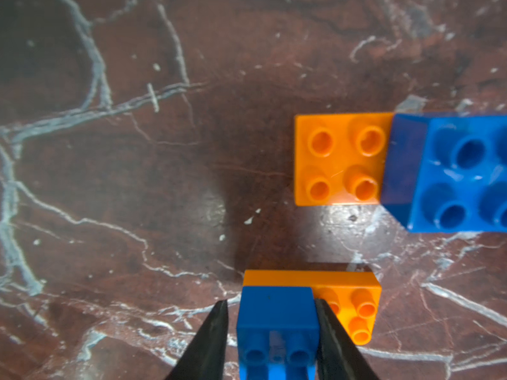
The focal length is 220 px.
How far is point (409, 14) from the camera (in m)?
0.071
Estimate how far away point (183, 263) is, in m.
0.107
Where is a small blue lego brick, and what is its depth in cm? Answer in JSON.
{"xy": [462, 166], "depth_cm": 5.5}
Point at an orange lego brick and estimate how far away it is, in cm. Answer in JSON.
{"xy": [341, 143], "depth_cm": 7.4}
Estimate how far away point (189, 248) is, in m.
0.104
